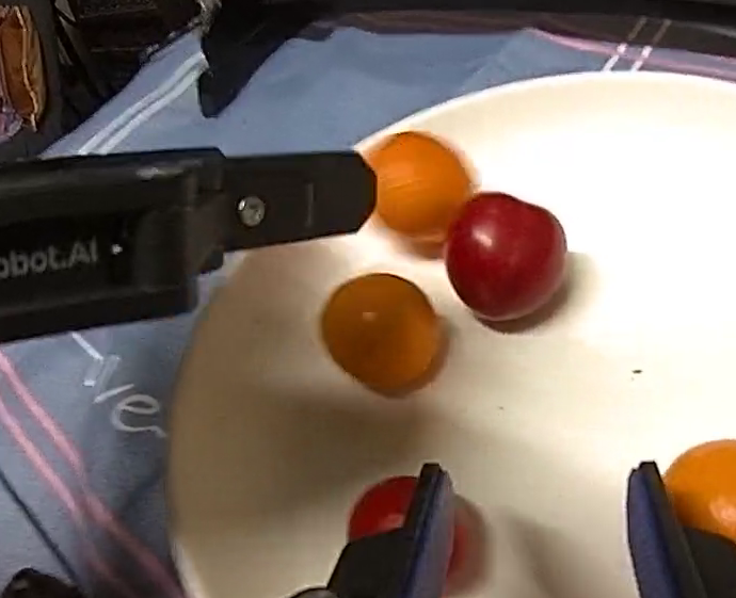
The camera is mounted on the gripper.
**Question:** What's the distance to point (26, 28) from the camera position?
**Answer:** 1.58 metres

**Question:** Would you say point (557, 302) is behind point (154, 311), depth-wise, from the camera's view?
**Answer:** yes

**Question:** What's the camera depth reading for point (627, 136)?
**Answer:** 0.23 metres

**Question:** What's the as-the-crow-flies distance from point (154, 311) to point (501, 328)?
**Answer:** 0.15 metres

